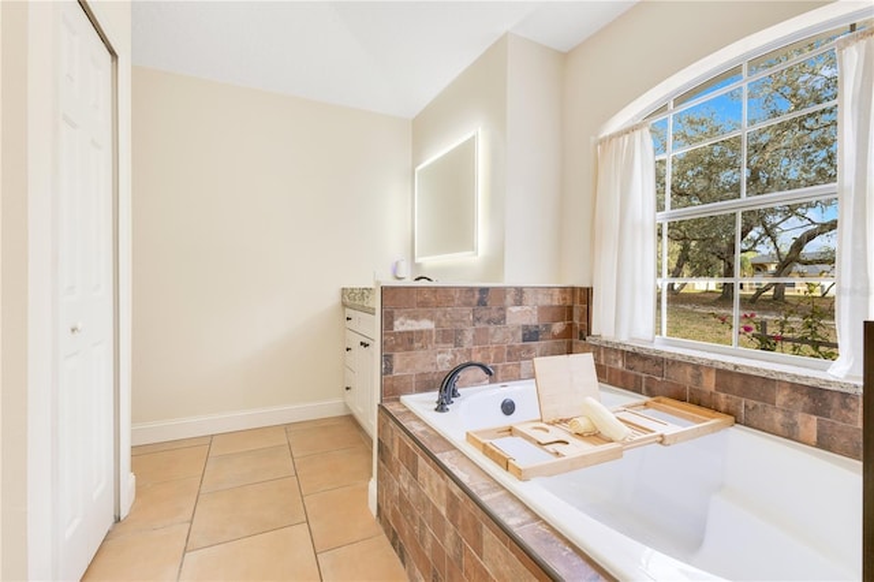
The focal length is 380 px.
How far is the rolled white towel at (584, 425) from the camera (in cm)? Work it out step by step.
Endpoints: (567, 426), (595, 426)
Real span ~ 9.9 cm
Span in the image = 595 - 567 = 28 px
Depth = focal length * real span / span in the image = 380 * 9.9 / 28 = 134.4 cm
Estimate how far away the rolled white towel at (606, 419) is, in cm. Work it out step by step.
Endpoints: (583, 400), (626, 441)
Real span ~ 20.9 cm
Span in the image = sqrt((626 - 583)**2 + (441 - 400)**2) = 59 px
Depth = focal length * real span / span in the image = 380 * 20.9 / 59 = 134.6 cm
